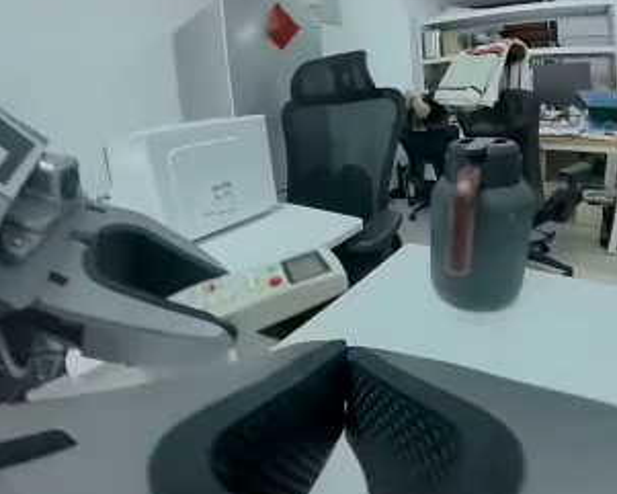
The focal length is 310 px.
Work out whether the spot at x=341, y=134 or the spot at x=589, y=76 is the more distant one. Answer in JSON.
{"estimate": "spot at x=589, y=76"}

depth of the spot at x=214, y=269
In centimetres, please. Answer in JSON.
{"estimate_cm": 20.6}

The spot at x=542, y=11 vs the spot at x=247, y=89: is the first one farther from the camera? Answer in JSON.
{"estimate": true}

